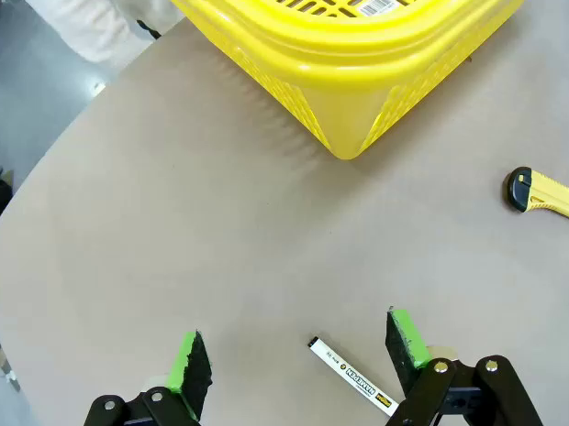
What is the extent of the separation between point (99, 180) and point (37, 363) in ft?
0.721

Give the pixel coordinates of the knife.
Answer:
[541, 191]

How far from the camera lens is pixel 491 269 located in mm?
221

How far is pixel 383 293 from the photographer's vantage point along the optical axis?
0.231 meters

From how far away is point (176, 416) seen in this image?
7.6cm

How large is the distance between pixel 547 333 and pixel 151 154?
0.380 m

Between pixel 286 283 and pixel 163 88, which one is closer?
pixel 286 283

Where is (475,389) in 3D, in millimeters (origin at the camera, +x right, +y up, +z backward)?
(59, -54, -80)

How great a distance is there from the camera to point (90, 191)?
11.11 inches

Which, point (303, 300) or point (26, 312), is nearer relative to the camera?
point (303, 300)

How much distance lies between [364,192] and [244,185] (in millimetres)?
93

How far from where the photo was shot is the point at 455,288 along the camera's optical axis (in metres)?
0.223

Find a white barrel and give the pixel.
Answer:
(354, 374)

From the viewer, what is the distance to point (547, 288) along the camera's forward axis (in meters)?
0.209

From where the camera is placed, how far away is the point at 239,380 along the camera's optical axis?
0.773 feet

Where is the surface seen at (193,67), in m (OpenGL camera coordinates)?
(-0.086, 0.138, -0.284)

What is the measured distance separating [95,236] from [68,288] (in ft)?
0.207

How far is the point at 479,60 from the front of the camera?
246 millimetres

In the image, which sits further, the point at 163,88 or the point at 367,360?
the point at 163,88
